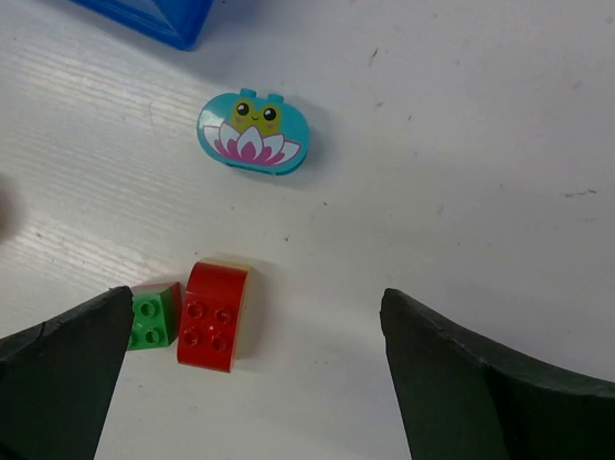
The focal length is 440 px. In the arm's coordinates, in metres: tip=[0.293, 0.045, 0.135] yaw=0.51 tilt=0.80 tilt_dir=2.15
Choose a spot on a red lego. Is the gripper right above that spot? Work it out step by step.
Red lego: at (213, 300)
Spot straight below the gripper: (279, 257)
Error right in the picture ~ -0.035 m
Error up in the picture ~ -0.021 m
Picture right, in the arm's axes = (cos(yaw), sin(yaw)) = (cos(0.51), sin(0.51)) = (0.873, 0.488)
Picture up, in the arm's axes = (-sin(yaw), cos(yaw)) = (-0.488, 0.873)
Move = error right * picture right + error up * picture up = -0.035 * (0.873, 0.488) + (-0.021) * (-0.488, 0.873) = (-0.020, -0.035) m
Target = tip + move = (0.293, 0.045) + (-0.020, -0.035) = (0.273, 0.010) m
Length of the move = sqrt((-0.020)**2 + (-0.035)**2) = 0.040 m
Lined up (within 0.02 m)? 0.040 >= 0.02, so no
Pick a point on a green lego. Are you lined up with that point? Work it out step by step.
Green lego: at (155, 301)
Spot straight below the gripper: (279, 257)
Error right in the picture ~ -0.068 m
Error up in the picture ~ -0.021 m
Picture right, in the arm's axes = (cos(yaw), sin(yaw)) = (cos(0.51), sin(0.51)) = (0.873, 0.488)
Picture up, in the arm's axes = (-sin(yaw), cos(yaw)) = (-0.488, 0.873)
Move = error right * picture right + error up * picture up = -0.068 * (0.873, 0.488) + (-0.021) * (-0.488, 0.873) = (-0.049, -0.052) m
Target = tip + move = (0.293, 0.045) + (-0.049, -0.052) = (0.244, -0.007) m
Length of the move = sqrt((-0.049)**2 + (-0.052)**2) = 0.071 m
Lined up (within 0.02 m)? 0.071 >= 0.02, so no
